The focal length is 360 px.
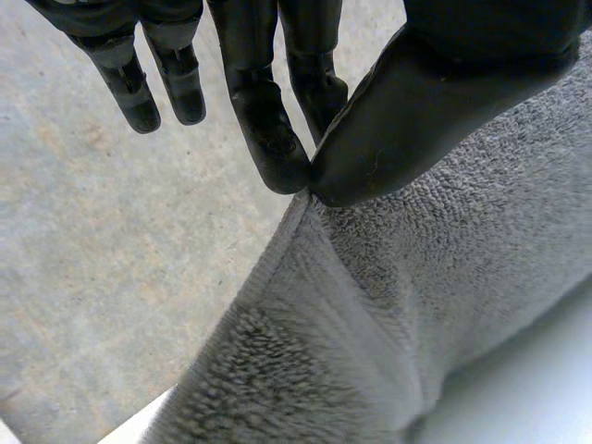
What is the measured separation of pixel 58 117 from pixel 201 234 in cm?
27.9

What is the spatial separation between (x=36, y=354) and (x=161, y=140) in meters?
0.378

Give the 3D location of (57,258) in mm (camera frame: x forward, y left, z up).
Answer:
(547, 363, -51)

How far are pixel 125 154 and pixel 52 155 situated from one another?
10.2 cm

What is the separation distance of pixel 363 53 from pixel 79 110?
53.6 centimetres

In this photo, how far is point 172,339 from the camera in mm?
605

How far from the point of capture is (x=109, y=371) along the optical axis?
0.570 meters

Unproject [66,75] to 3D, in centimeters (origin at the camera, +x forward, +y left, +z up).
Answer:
(55.3, 35.5, 23.0)

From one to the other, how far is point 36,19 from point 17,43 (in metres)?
0.047

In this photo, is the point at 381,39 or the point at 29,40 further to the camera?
the point at 381,39

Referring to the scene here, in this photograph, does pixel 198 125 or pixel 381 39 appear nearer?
pixel 198 125

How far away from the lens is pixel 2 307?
52.2cm

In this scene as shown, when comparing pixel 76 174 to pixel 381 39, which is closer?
pixel 76 174

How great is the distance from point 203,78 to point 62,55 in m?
0.211

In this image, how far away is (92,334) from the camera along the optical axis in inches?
22.15

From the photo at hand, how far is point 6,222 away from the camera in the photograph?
52.5 cm

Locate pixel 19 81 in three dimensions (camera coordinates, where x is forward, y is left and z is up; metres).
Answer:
(0.532, 0.410, 0.212)

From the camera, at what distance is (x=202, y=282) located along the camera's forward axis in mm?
623

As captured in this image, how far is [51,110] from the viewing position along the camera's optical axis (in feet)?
1.792

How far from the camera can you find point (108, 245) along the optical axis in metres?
0.572

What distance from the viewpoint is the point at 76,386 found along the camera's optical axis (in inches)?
21.79
